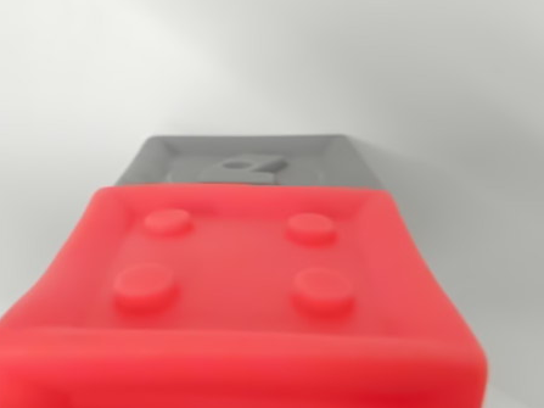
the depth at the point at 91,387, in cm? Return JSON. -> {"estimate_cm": 6.8}
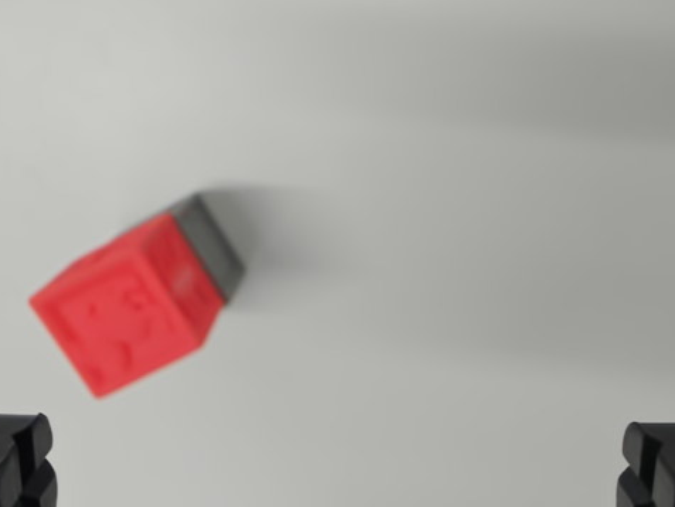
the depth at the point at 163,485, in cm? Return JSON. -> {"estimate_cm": 45.5}
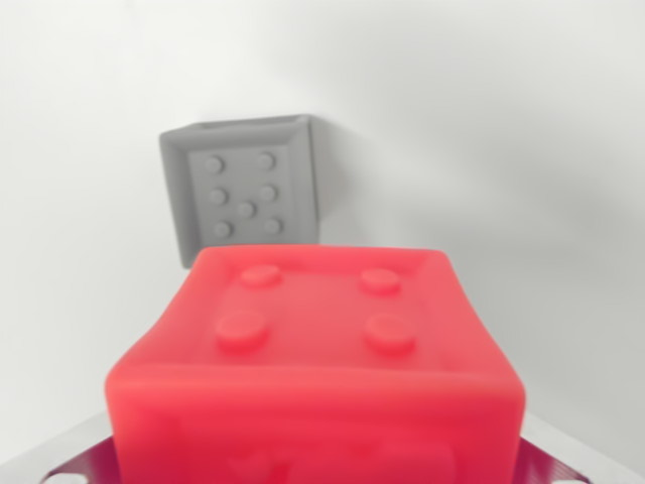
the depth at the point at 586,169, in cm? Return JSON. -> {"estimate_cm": 24.7}
